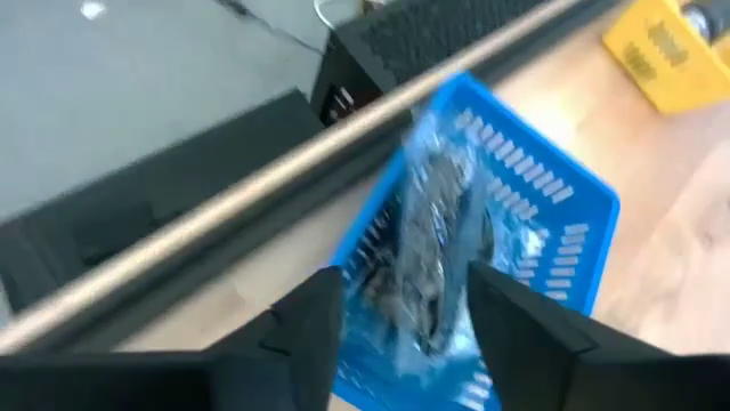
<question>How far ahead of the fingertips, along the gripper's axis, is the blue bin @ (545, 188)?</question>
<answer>0.088 metres.</answer>
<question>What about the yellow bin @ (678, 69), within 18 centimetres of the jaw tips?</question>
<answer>No.</answer>
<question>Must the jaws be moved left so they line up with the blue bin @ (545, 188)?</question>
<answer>No.</answer>
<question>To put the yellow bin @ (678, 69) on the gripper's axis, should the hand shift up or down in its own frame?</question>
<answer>Up.</answer>
